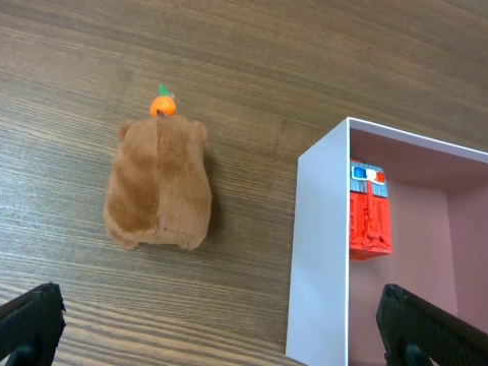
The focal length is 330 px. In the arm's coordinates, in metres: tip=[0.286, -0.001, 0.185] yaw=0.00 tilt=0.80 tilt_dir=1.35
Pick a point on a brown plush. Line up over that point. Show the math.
Brown plush: pixel (159, 197)
Going straight down, the gripper lands at: (169, 296)
Gap right in the image ≈ -0.016 m
Gap up in the image ≈ 0.063 m
Image right, in the arm's axes = (cos(yaw), sin(yaw)) = (cos(0.00), sin(0.00)) = (1.000, 0.000)
Image up, in the arm's axes = (-sin(yaw), cos(yaw)) = (0.000, 1.000)
Move = gap right · image right + gap up · image up = -0.016 · (1.000, 0.000) + 0.063 · (0.000, 1.000) = (-0.016, 0.063) m
Goal = tip + move = (0.286, -0.001) + (-0.016, 0.063) = (0.270, 0.062) m
Length of the move = √((-0.016)² + 0.063²) = 0.065 m
Lined up before moving (within 0.02 m)? 0.065 ≥ 0.02, so no
